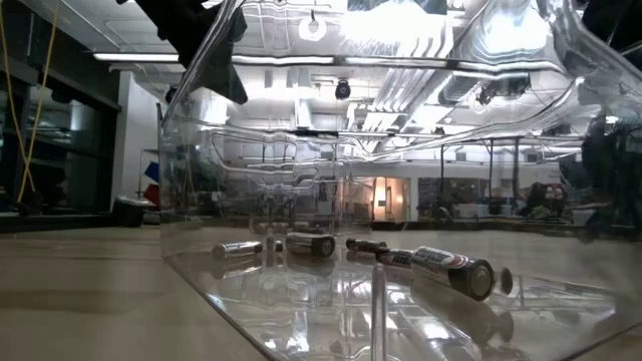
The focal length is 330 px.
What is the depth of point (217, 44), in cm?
43.3
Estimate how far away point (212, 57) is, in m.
0.43
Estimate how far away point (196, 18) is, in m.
0.37
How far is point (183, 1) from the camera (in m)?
0.43
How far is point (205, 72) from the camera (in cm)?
44.1
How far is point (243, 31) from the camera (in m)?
0.49
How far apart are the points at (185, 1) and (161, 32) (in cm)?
5.3
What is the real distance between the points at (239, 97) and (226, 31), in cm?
10.2
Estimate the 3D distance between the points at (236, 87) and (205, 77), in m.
0.05
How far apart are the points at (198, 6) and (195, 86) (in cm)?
12.9
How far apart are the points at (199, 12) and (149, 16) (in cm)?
11.4
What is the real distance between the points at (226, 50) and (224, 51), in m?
0.004
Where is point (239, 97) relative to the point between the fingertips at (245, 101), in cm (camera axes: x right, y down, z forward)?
-0.6, -0.3, -1.0
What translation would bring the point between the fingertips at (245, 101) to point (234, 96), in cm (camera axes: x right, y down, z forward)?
-1.4, -0.5, -0.9
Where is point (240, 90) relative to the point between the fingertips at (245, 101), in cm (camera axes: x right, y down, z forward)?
-0.5, -1.3, -0.9
